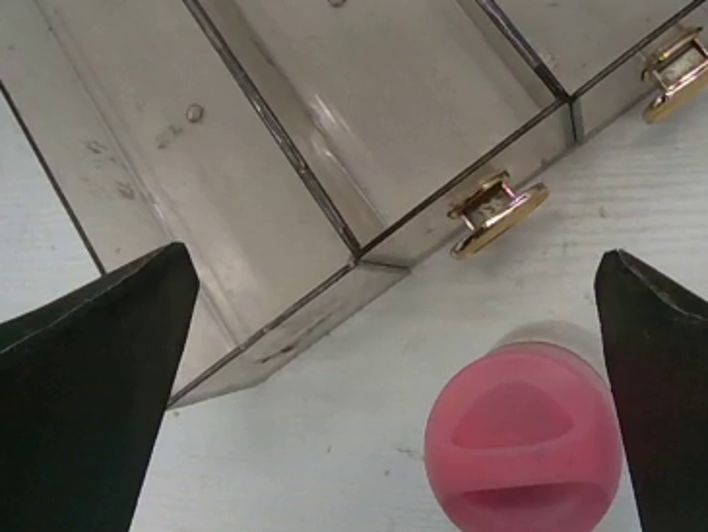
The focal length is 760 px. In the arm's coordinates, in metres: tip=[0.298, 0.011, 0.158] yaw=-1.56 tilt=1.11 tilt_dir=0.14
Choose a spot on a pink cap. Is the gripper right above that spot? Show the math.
Pink cap: pixel (522, 433)
Where the gripper would land: (498, 304)
Gap right in the picture ≈ 0.024 m
Gap up in the picture ≈ -0.032 m
Picture right, in the arm's axes = (cos(yaw), sin(yaw)) = (cos(-1.56), sin(-1.56)) = (0.011, -1.000)
Picture up, in the arm's axes = (-sin(yaw), cos(yaw)) = (1.000, 0.011)
Move = gap right · picture right + gap up · picture up = 0.024 · (0.011, -1.000) + (-0.032) · (1.000, 0.011) = (-0.032, -0.024) m
Target = tip + move = (0.298, 0.011) + (-0.032, -0.024) = (0.266, -0.013) m
Length of the move = √((-0.032)² + (-0.024)²) = 0.040 m
Lined up (within 0.02 m)? 0.040 ≥ 0.02, so no
